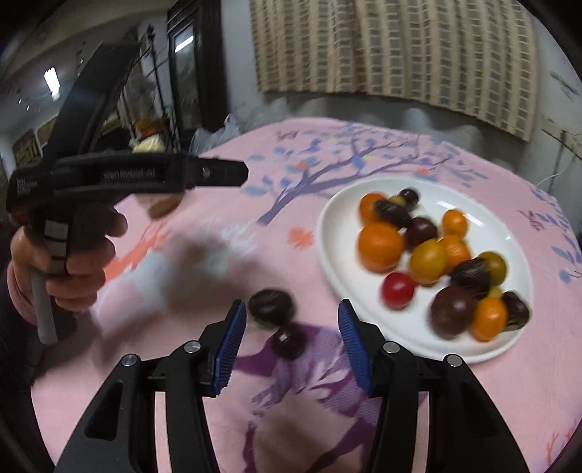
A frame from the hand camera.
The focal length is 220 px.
### Is pixel <322, 336> further back in the scene than pixel <398, 157>?
no

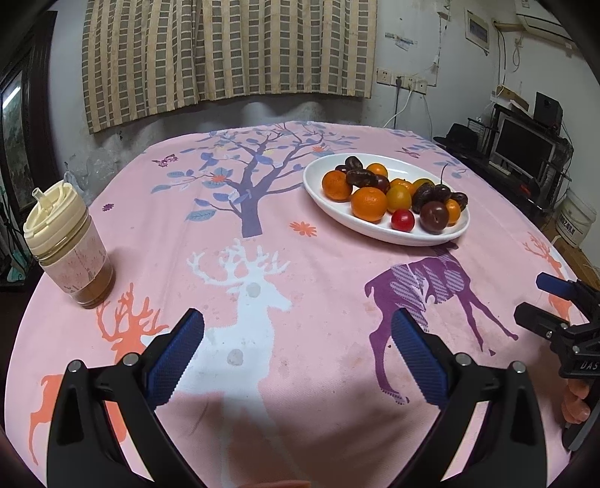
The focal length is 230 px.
### Is pixel <167, 372> further back in the scene than pixel <405, 191>?
no

